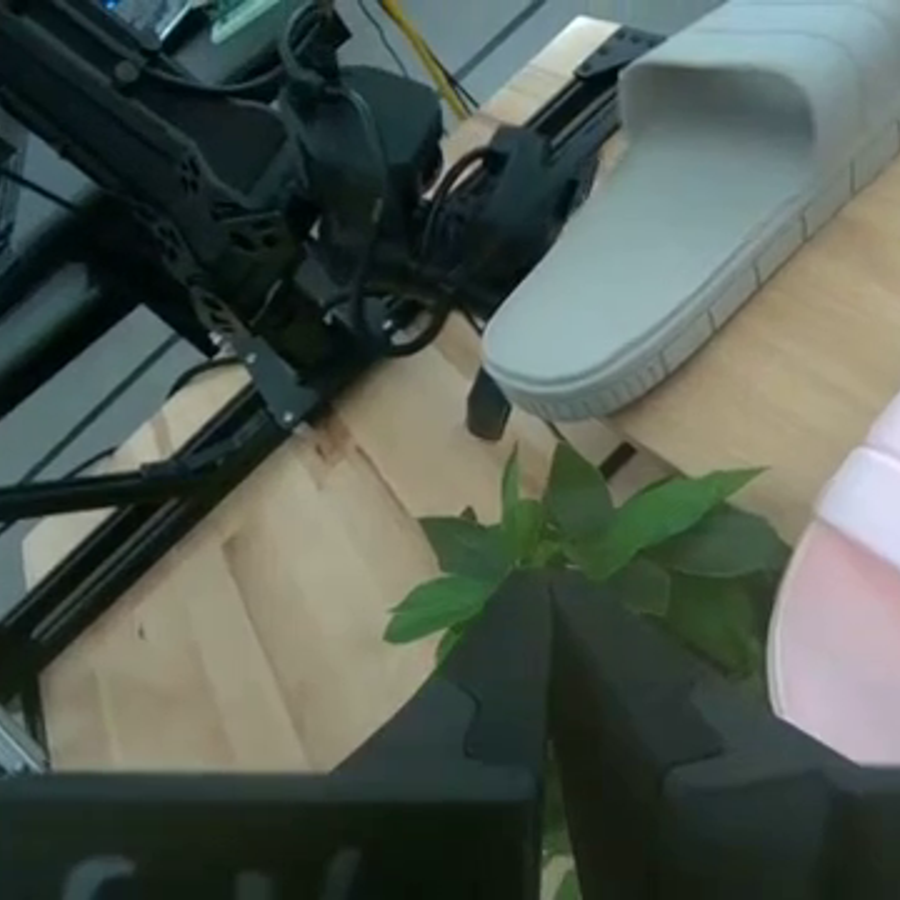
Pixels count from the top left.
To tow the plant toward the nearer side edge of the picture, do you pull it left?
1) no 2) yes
1) no
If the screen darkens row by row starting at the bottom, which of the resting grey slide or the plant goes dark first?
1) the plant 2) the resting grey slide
1) the plant
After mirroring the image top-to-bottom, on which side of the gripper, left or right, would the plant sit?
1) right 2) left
1) right
